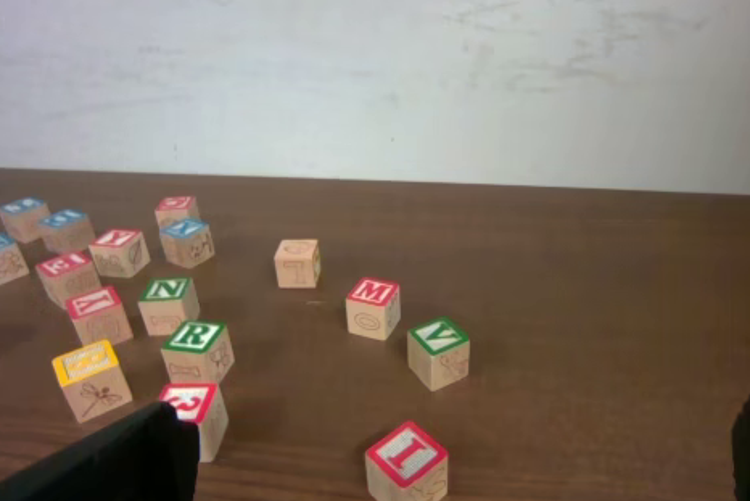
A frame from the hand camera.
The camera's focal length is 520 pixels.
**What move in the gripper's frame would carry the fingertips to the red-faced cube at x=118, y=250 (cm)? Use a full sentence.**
The hand-frame displacement from the fingertips to the red-faced cube at x=118, y=250 is 26.5 cm left, 11.1 cm down and 31.2 cm forward.

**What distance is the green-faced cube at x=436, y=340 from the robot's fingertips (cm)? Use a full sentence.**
The green-faced cube at x=436, y=340 is located 24.0 cm from the end effector's fingertips.

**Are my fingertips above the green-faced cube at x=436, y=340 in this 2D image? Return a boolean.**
False.

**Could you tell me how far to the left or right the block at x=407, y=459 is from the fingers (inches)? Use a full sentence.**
With respect to the gripper tips, the lateral displacement of the block at x=407, y=459 is 0.6 in left.

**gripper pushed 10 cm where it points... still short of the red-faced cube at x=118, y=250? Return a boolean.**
true

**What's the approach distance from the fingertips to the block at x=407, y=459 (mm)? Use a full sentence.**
The along-axis distance from the fingertips to the block at x=407, y=459 works out to 116 mm.

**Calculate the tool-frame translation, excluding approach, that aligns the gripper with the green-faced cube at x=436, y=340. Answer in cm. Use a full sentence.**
In the end effector's frame, pointing the fingers straight at the green-faced cube at x=436, y=340 calls for a shift of 0.2 cm left and 12.3 cm down.

